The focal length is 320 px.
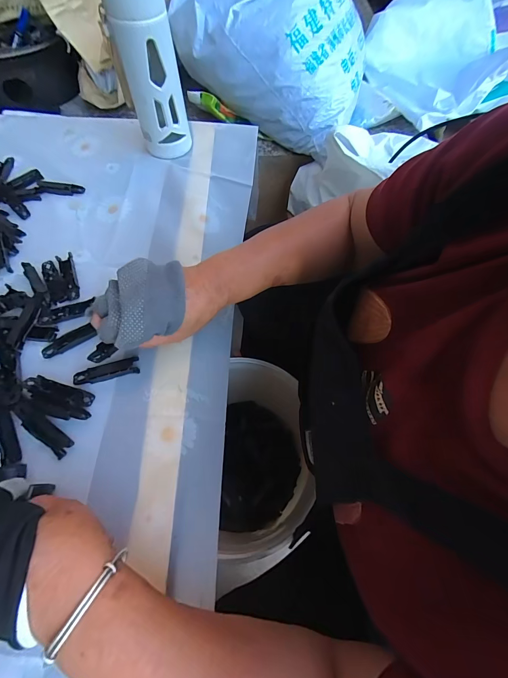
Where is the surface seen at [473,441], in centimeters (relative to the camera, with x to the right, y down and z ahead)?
(12.9, 5.9, 18.6)

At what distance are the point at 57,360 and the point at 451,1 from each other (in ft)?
3.266

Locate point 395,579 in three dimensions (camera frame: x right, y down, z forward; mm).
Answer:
(90, 150, 210)

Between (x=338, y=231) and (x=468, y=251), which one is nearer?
(x=468, y=251)

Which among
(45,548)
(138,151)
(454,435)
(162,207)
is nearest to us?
(454,435)

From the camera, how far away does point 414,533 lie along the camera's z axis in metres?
0.197

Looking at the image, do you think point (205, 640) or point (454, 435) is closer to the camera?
point (454, 435)

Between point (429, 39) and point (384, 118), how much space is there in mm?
242

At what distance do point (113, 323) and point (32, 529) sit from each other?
161 millimetres

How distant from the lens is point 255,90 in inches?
22.06

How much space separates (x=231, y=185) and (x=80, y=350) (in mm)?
318

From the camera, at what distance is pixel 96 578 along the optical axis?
0.228 metres

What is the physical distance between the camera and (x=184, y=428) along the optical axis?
1.109ft

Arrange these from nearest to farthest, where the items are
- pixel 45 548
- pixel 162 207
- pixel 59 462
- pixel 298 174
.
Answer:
pixel 45 548, pixel 59 462, pixel 162 207, pixel 298 174

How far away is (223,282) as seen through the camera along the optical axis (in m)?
0.334

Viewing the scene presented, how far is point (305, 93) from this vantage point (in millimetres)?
538

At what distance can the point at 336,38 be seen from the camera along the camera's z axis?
512mm

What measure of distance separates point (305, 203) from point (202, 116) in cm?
34.9

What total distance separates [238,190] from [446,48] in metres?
0.629

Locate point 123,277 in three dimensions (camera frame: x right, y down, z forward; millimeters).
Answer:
(-126, -62, 315)

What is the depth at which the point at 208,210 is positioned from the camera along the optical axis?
0.460 meters

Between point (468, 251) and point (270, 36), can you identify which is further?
point (270, 36)

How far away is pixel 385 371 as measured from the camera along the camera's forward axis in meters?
0.244
